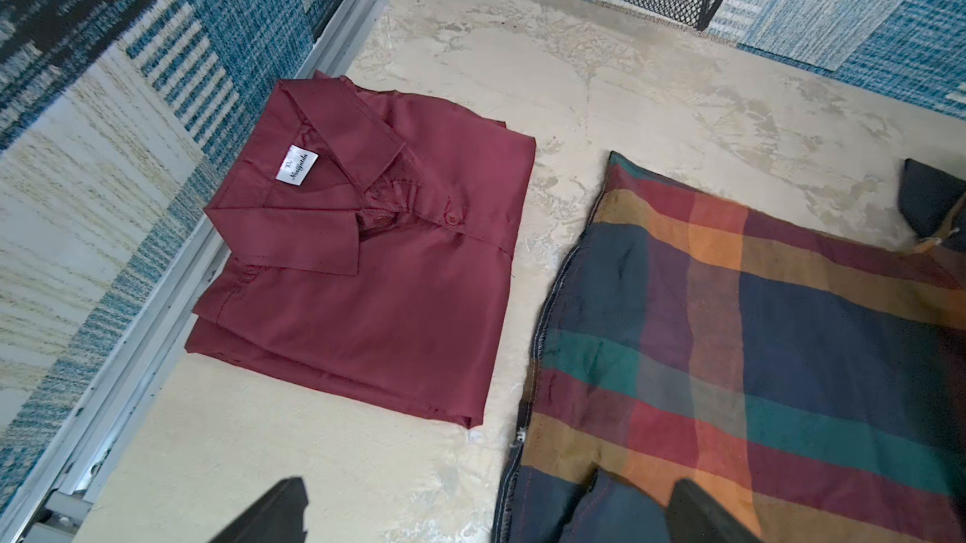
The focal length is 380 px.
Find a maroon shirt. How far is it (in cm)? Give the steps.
Position in the image: (356, 300)
Edges: (206, 209), (509, 275)
Apparent size = √((509 − 206)² + (275 − 209)²) = 310 px
Real size ≈ 24.0 cm
Depth = focal length × real size / apparent size = 380 × 24.0 / 310 = 29.4 cm
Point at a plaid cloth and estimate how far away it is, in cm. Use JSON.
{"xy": [781, 363], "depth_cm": 32.5}
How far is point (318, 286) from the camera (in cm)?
29.2
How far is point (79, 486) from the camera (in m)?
0.266
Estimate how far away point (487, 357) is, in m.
0.286
